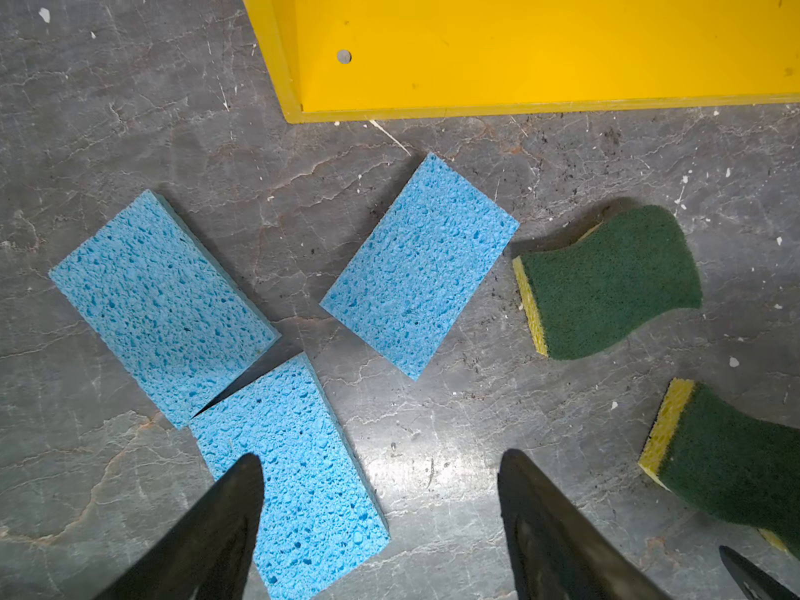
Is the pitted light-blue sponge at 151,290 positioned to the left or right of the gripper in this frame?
left
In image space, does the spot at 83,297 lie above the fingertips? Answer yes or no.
yes
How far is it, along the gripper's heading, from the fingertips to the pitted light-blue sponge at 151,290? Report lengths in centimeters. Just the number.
11.9
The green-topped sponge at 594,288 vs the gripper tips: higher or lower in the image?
higher
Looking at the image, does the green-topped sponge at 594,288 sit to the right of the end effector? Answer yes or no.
yes
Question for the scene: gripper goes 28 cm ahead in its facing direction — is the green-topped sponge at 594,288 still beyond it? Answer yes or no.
no
